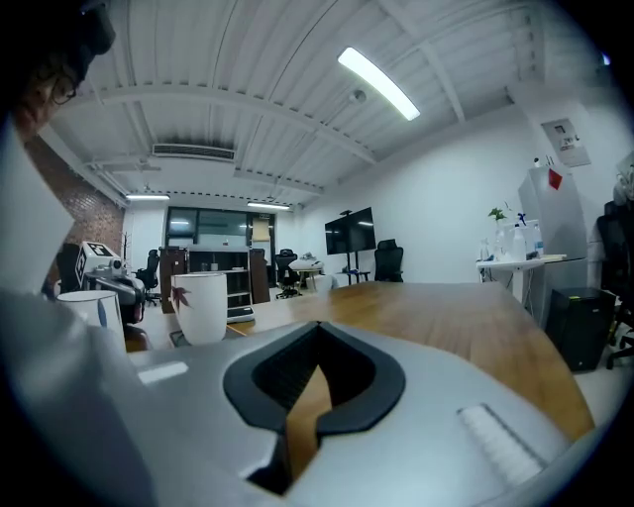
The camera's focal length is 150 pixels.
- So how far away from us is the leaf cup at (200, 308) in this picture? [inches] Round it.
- 6 inches.
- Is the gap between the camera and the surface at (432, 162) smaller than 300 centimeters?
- Yes.
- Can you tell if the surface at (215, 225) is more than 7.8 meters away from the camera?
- No.
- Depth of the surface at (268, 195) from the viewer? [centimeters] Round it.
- 433 centimeters.
